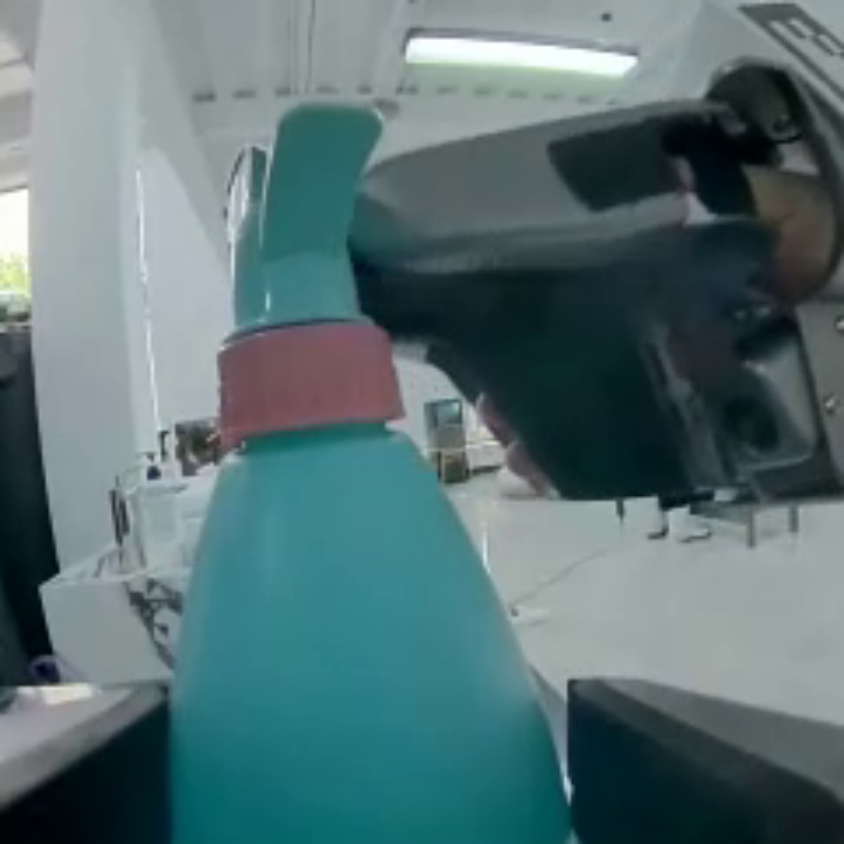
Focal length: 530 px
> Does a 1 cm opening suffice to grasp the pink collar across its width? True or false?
False
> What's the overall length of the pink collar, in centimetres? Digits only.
3.5
